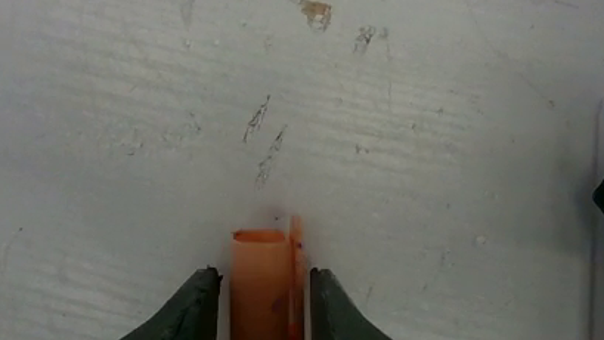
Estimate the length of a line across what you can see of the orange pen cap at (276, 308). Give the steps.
Actual size ≈ 1.8 cm
Opposite edges: (231, 308), (303, 308)
Apparent size = 303 - 231 = 72 px
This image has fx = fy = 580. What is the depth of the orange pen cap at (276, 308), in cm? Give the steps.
Depth = focal length × actual size / apparent size = 580 × 1.8 / 72 = 14.5 cm
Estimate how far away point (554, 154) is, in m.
0.160
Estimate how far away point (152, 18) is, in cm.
15.1
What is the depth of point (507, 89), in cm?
15.8
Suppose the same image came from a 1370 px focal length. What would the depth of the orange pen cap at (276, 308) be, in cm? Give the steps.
Depth = focal length × actual size / apparent size = 1370 × 1.8 / 72 = 34.2 cm
